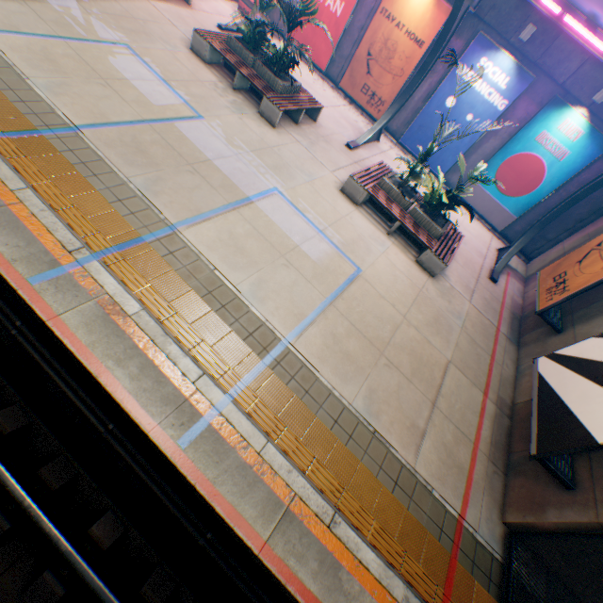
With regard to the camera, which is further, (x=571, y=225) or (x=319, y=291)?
(x=571, y=225)

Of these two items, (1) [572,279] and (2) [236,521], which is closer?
(2) [236,521]

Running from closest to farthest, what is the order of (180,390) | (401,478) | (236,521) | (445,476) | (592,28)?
1. (236,521)
2. (180,390)
3. (401,478)
4. (445,476)
5. (592,28)

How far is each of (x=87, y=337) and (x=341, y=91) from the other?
15607 mm

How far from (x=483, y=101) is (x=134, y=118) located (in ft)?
41.0

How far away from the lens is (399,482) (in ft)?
16.5

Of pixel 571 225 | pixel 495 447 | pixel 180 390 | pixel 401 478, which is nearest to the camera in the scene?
pixel 180 390

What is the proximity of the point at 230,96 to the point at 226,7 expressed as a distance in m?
8.55

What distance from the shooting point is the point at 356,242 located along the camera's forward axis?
8.29 meters

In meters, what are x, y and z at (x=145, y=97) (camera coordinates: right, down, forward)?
(-3.87, -5.06, 7.48)

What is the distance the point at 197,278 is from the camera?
5.38m

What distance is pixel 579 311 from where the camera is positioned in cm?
828

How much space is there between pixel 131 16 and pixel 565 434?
1522 cm

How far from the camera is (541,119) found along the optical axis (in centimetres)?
1111

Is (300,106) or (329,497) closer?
(329,497)

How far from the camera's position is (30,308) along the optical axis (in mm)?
4109

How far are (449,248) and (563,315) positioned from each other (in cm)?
365

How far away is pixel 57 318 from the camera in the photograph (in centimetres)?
405

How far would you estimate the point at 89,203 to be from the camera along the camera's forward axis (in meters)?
5.19

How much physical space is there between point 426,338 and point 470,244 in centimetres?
664

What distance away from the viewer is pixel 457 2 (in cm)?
927

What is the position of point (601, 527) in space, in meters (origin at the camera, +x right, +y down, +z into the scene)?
(4.40, 3.31, 4.42)

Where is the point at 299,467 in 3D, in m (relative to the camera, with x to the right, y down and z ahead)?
(-0.03, 2.44, 4.42)
